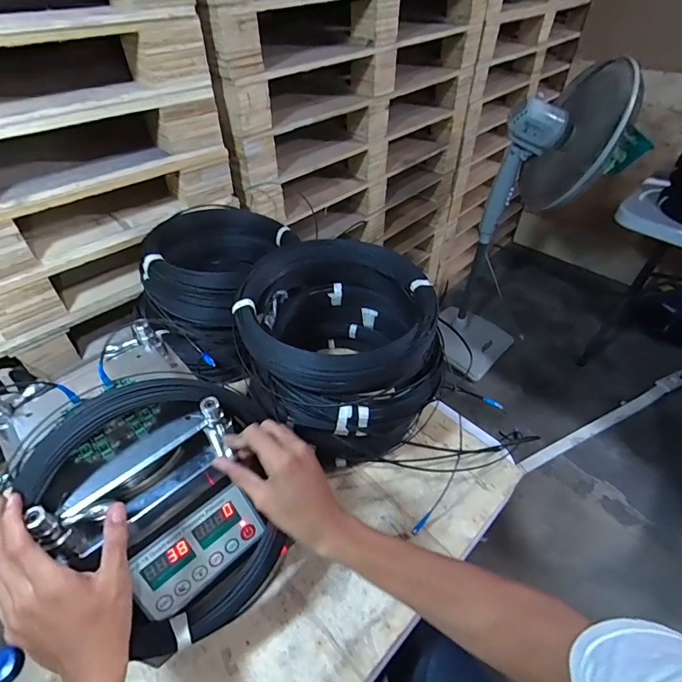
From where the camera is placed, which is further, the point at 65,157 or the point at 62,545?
the point at 65,157

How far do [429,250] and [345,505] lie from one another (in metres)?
1.449

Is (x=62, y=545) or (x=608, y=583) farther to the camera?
(x=608, y=583)

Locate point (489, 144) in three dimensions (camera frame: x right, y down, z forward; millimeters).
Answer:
(638, -844, 1753)

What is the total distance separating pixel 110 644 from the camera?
0.354m

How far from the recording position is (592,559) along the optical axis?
52.47 inches

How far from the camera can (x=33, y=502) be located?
0.365 meters

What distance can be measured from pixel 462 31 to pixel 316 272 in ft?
3.348

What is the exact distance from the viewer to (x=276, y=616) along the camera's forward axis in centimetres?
55.3

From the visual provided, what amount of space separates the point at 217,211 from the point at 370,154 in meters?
0.574

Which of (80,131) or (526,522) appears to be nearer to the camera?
(80,131)

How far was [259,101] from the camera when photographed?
3.011 ft

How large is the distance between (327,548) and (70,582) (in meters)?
0.222

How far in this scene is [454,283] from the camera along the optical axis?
2.250 metres

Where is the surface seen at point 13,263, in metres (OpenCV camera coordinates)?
(-0.609, -0.144, 0.758)

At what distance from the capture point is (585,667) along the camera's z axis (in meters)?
0.321

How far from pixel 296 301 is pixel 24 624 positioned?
0.539 metres

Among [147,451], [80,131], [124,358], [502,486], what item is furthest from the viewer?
[80,131]

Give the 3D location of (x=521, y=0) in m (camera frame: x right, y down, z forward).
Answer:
(0.709, -1.335, 1.598)

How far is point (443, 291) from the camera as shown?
2.191 meters

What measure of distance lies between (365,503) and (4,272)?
0.772 meters

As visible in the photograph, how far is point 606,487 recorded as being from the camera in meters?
1.483

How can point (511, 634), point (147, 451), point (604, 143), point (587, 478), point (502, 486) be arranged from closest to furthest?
point (511, 634)
point (147, 451)
point (502, 486)
point (604, 143)
point (587, 478)
